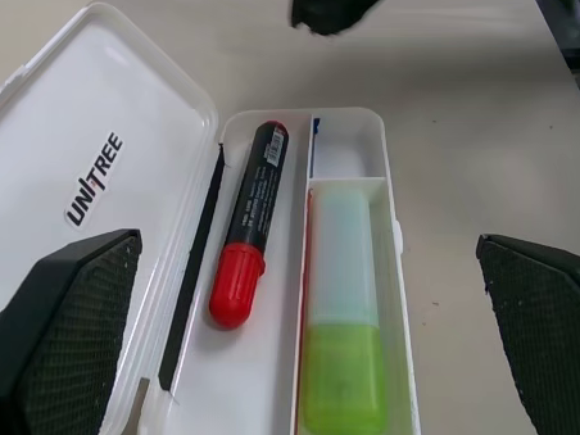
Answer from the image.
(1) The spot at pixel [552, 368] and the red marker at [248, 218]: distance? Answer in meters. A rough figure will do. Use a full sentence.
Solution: The distance separating the spot at pixel [552, 368] and the red marker at [248, 218] is roughly 0.16 meters.
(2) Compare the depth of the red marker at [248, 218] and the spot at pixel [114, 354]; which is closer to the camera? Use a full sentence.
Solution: From the camera's viewpoint, the closer of the red marker at [248, 218] and the spot at pixel [114, 354] is the spot at pixel [114, 354].
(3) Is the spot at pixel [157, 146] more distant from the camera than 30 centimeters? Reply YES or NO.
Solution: NO
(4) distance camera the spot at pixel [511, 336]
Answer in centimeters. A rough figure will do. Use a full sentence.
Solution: The spot at pixel [511, 336] lies at roughly 9 centimeters from the camera.
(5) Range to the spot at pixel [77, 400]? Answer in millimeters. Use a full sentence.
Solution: The z-distance from the camera to the spot at pixel [77, 400] is 69 millimeters.
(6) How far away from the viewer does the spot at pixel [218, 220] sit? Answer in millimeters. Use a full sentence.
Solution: From the viewpoint of this photo, the spot at pixel [218, 220] is 245 millimeters away.
